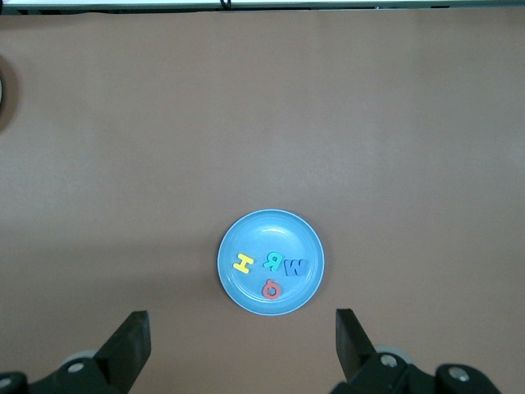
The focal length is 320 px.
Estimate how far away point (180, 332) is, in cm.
60.6
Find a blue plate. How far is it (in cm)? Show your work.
Pixel: (271, 260)
Endpoints: (217, 262), (323, 262)
Span in pixels = 323 - 217 = 106 px
True span ≈ 19.7 cm
Depth = focal length * true span / span in pixels = 320 * 19.7 / 106 = 59.5 cm
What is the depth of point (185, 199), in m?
0.609
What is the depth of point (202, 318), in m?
0.607
